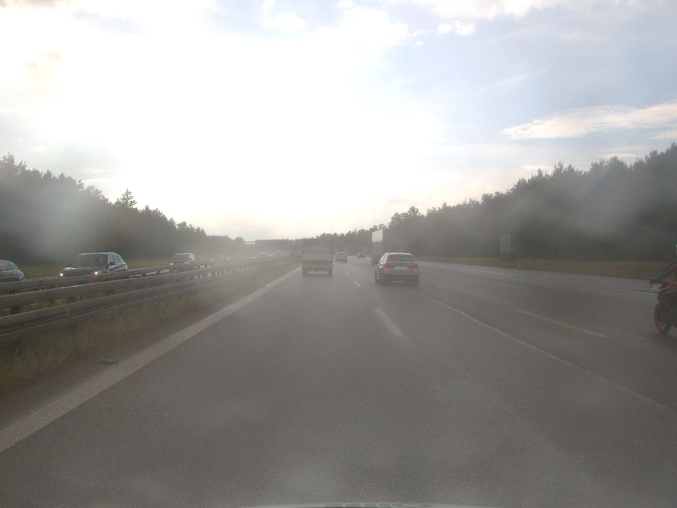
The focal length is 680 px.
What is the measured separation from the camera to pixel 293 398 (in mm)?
7135

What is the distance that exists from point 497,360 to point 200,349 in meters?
4.49

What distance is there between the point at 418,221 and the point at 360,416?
69.5 m

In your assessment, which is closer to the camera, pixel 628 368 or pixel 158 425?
pixel 158 425

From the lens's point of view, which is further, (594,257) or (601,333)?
(594,257)

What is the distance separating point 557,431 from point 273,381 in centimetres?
351

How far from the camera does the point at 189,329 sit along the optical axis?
1304 cm

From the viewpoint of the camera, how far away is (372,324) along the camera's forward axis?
46.9 feet

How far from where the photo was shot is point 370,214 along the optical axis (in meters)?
75.5

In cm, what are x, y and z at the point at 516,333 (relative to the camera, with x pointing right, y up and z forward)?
(344, -147, 1319)

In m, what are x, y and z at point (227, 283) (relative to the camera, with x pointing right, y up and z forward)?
(-4.34, -1.10, 26.68)

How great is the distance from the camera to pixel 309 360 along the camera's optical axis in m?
9.61

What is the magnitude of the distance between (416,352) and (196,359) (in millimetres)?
3258

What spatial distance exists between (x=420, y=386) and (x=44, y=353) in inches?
198

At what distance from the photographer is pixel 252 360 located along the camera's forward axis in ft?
30.9

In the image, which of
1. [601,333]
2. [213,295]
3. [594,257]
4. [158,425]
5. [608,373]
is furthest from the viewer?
[594,257]

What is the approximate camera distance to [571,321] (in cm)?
1496

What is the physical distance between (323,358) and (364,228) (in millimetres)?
65942

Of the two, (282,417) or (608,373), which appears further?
(608,373)

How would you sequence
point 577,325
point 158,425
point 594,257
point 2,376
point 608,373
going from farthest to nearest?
point 594,257 → point 577,325 → point 608,373 → point 2,376 → point 158,425

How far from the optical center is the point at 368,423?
235 inches

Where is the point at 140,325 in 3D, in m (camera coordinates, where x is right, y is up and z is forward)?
(-3.64, -1.25, 12.58)

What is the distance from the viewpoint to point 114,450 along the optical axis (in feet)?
17.3
